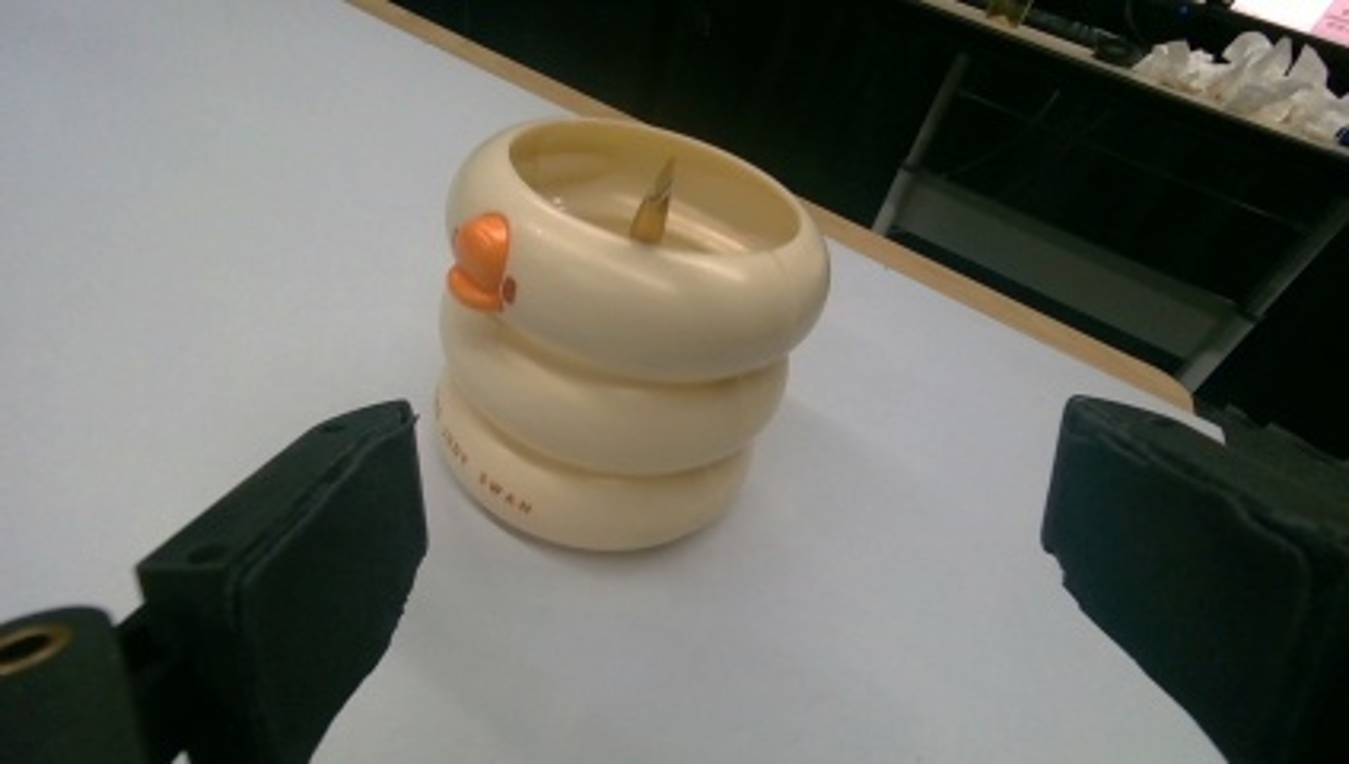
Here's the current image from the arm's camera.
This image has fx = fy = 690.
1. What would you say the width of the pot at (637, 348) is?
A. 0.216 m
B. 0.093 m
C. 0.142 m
B
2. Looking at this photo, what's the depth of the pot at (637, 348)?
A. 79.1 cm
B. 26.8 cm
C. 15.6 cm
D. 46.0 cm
C
